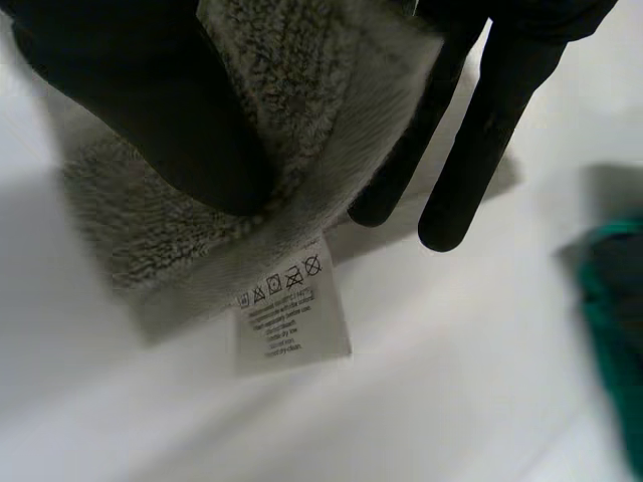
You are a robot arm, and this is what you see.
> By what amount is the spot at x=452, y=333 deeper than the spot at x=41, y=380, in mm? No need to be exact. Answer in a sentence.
The range offset of the spot at x=452, y=333 beyond the spot at x=41, y=380 is 67 millimetres.
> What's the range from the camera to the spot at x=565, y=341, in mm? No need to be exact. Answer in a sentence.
The distance from the camera to the spot at x=565, y=341 is 276 millimetres.
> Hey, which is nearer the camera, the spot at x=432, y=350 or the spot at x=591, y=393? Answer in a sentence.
Comparing how far the spot at x=432, y=350 and the spot at x=591, y=393 are from the camera, the nearer is the spot at x=432, y=350.
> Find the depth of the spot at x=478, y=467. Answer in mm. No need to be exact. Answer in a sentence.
The distance from the camera to the spot at x=478, y=467 is 251 millimetres.
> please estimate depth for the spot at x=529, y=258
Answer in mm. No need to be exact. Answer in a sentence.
The camera sees the spot at x=529, y=258 at a depth of 272 millimetres.
